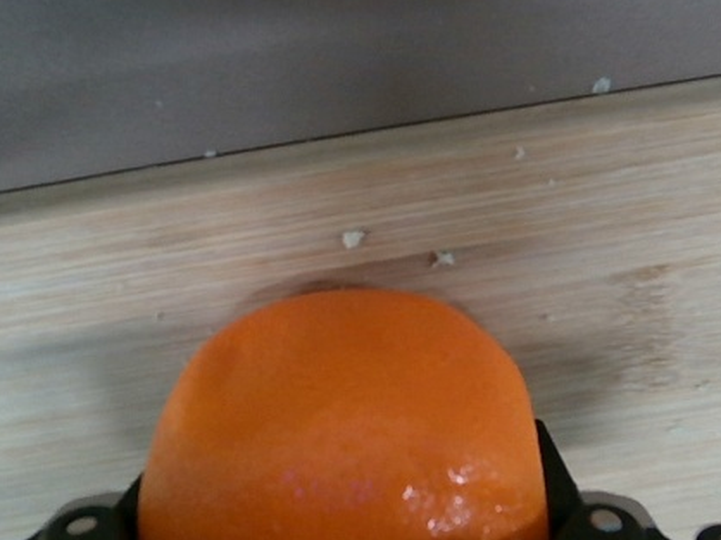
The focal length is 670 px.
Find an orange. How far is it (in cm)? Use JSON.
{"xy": [344, 451], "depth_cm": 10.6}
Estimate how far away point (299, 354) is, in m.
0.121
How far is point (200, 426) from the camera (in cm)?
11.1
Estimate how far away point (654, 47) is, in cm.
13.7
